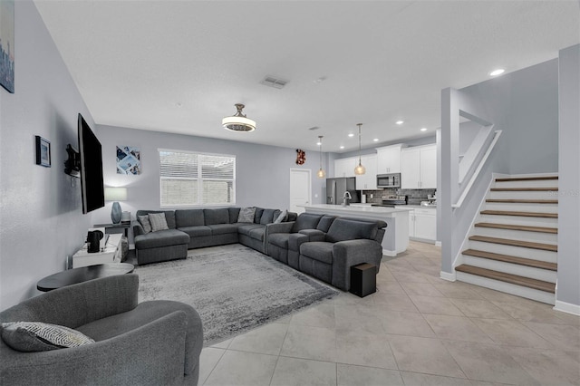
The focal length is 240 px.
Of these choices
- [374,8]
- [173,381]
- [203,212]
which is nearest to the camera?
[173,381]

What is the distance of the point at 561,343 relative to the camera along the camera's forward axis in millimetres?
2018

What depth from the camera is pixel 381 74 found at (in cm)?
310

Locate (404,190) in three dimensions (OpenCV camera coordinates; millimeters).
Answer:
(3356, -66, 7172)

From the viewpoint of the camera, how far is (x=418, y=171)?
636cm

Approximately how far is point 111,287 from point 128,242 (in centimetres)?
432

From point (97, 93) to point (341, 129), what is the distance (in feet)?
14.9

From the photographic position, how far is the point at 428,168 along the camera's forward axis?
6137 mm

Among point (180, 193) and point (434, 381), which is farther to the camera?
point (180, 193)

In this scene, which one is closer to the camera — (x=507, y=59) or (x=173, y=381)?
(x=173, y=381)

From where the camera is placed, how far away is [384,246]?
16.0 ft

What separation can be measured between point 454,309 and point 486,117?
133 inches

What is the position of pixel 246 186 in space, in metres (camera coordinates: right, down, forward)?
(-1.25, -0.20, 7.11)

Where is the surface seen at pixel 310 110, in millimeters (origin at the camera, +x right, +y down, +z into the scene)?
(363, -1477, 4363)

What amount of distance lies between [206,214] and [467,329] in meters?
5.42

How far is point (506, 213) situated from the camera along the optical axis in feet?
12.7

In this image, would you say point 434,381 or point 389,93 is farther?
point 389,93

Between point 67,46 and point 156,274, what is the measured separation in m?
3.01

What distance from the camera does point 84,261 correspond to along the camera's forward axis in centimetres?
264

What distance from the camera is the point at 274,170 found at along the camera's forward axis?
7.70m

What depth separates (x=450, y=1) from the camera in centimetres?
191

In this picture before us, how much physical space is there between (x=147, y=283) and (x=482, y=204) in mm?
5449

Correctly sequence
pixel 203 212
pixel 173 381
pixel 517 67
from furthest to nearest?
pixel 203 212
pixel 517 67
pixel 173 381
